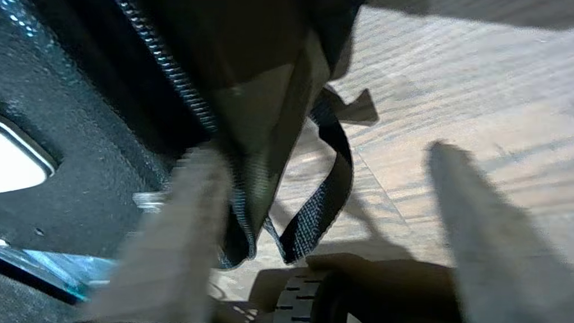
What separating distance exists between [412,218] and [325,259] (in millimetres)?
154

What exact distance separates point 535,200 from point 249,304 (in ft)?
1.669

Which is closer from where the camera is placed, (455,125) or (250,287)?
(455,125)

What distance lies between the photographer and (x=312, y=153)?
326 millimetres

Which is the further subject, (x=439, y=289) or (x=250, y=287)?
(x=250, y=287)

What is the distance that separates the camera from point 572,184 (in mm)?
269

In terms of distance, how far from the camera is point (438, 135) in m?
0.269

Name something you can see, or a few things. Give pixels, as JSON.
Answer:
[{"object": "case", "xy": [24, 84]}, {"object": "black strap", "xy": [326, 196]}]

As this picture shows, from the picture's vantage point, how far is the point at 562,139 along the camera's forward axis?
0.788ft

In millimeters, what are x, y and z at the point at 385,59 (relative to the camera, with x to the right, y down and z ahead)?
(64, -66, 232)

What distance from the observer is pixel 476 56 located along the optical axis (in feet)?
0.699

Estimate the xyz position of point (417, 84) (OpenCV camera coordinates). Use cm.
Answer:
(8.8, -5.2, 24.0)

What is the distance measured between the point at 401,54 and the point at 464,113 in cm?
6.5

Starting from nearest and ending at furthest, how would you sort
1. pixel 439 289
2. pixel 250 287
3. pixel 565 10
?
pixel 565 10 → pixel 439 289 → pixel 250 287

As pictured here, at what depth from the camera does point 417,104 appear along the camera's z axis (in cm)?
25.3

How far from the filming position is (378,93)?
0.834 feet

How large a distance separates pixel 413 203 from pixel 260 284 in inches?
13.41

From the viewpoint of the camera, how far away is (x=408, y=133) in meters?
0.275
